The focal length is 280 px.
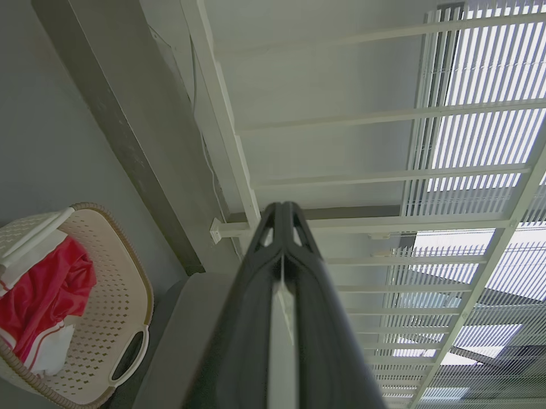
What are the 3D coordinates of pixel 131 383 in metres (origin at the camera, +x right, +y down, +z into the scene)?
(-0.299, 0.379, 0.578)

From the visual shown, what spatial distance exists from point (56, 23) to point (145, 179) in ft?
1.185

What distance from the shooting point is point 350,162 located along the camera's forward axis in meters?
1.088

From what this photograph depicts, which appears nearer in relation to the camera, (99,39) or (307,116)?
(99,39)

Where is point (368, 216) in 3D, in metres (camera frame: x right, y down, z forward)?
(0.412, 0.050, 1.208)

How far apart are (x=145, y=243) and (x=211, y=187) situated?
353 mm

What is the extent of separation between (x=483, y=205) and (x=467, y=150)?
27.1 centimetres

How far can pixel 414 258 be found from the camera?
3.538 feet

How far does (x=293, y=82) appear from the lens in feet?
2.950

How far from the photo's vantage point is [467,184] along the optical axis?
3.322 feet

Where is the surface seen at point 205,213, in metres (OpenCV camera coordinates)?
(-0.240, 0.032, 0.976)

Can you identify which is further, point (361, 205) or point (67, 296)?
point (361, 205)

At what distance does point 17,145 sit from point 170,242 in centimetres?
48.9

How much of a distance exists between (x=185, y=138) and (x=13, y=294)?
0.603 m

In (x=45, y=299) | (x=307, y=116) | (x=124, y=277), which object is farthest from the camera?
(x=307, y=116)

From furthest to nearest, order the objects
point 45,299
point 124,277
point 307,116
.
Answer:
1. point 307,116
2. point 124,277
3. point 45,299

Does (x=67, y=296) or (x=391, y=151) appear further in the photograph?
(x=391, y=151)

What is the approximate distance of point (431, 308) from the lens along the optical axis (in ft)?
4.122

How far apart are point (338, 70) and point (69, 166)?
0.778m

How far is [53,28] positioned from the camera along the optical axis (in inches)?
18.89

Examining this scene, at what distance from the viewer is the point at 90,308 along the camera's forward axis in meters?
0.556

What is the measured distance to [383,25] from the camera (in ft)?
2.463

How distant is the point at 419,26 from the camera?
55.2 centimetres
